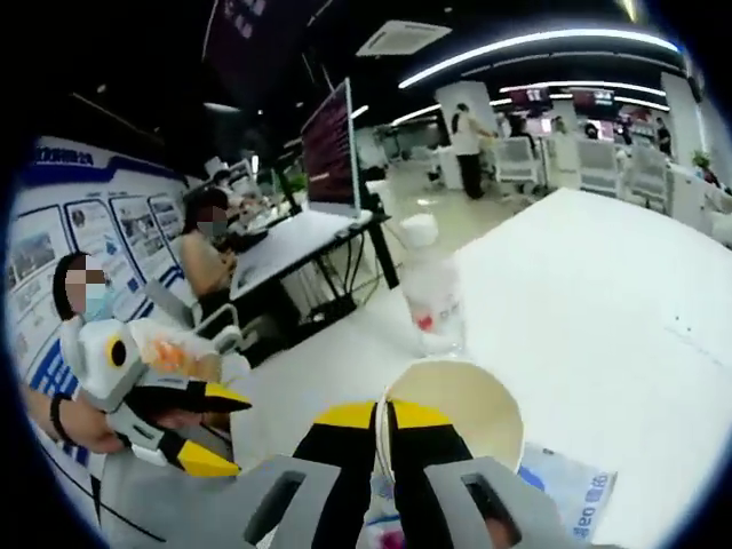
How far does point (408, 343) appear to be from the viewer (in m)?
0.334

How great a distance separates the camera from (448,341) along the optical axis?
0.252 m

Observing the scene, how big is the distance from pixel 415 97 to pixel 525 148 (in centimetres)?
273.0

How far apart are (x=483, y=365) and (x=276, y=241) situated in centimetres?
46.3

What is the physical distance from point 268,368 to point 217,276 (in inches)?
40.96

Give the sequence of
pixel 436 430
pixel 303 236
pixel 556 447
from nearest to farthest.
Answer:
pixel 436 430 → pixel 556 447 → pixel 303 236

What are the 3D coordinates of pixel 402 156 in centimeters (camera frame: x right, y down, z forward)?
(48.7, -254.6, 425.1)

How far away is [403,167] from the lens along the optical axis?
4185mm

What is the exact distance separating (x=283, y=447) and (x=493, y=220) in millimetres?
2805

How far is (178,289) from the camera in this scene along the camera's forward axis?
2.179 meters

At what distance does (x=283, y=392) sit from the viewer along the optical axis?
0.315 meters

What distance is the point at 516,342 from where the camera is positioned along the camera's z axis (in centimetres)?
26.9

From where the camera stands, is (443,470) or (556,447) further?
(556,447)

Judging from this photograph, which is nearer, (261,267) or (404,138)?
(261,267)

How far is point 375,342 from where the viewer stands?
35.5 cm

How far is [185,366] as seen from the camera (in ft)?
1.592

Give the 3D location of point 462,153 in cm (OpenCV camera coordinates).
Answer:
(110.5, -171.3, 266.7)

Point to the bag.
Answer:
(571,492)
